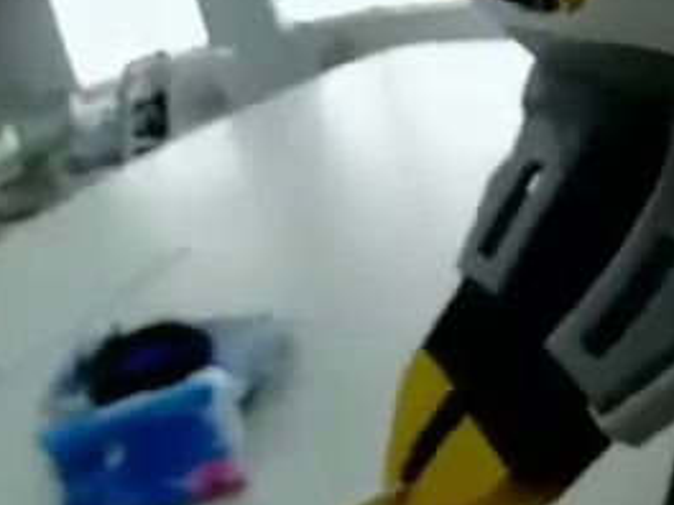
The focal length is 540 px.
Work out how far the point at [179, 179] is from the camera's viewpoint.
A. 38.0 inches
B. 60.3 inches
A. 38.0 inches
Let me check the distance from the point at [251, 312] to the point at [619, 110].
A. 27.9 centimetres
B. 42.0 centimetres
B. 42.0 centimetres
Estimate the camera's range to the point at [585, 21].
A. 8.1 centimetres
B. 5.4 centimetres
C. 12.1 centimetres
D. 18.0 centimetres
A. 8.1 centimetres
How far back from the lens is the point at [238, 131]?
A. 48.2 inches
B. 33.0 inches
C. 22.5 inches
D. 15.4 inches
A. 48.2 inches
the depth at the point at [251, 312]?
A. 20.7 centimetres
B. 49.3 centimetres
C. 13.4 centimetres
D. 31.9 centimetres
B. 49.3 centimetres
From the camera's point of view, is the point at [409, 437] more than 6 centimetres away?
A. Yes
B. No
A. Yes
